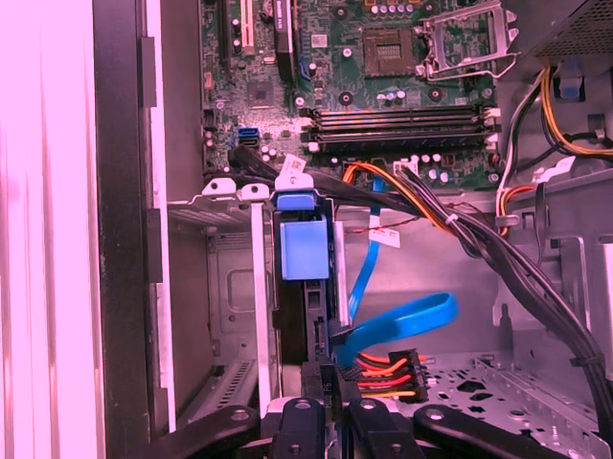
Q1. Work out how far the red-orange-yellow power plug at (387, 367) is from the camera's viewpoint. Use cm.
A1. 17.9

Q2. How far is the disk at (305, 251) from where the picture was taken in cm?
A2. 17.1

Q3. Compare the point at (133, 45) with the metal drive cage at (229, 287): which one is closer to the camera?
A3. point at (133, 45)

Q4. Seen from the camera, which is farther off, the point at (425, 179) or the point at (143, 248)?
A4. point at (425, 179)

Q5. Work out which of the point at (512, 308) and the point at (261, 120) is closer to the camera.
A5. point at (512, 308)

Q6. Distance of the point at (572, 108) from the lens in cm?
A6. 32.6

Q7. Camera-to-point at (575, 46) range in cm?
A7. 27.5

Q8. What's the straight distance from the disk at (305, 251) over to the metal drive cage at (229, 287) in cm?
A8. 17.2

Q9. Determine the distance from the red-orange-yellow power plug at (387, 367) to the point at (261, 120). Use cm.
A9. 22.3

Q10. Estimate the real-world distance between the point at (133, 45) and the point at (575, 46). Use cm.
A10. 30.0

